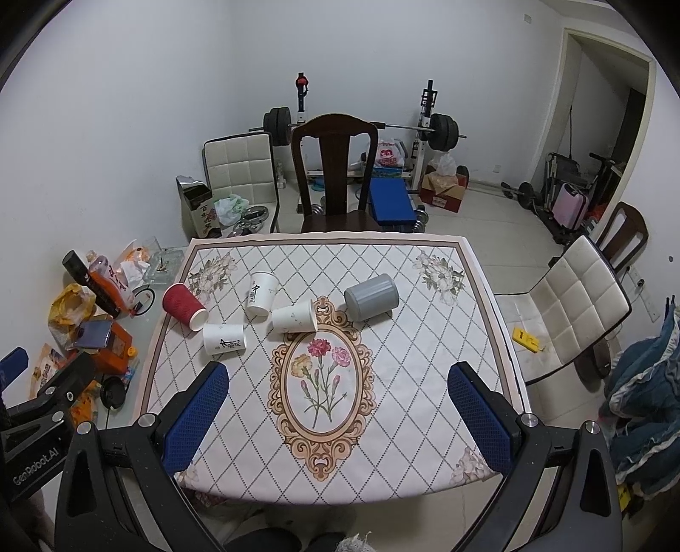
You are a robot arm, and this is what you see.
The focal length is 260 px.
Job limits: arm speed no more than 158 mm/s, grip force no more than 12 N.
Not the length, the width: how wide is the paper cups located at column 294, row 315, in centimetres?
Answer: 6.0
depth from camera for the paper cups located at column 294, row 315
Use centimetres.
Answer: 54.2
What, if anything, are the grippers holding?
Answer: The grippers are not holding anything.
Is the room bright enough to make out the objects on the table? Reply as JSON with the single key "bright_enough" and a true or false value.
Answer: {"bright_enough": true}
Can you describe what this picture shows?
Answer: Two robot grippers reach toward a table with a floral patterned cloth and several cups lying or standing on it, with chairs and a barbell in the room behind.
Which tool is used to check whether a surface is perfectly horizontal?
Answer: A spirit level
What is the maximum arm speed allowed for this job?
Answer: The maximum arm speed allowed is 158 mm/s.
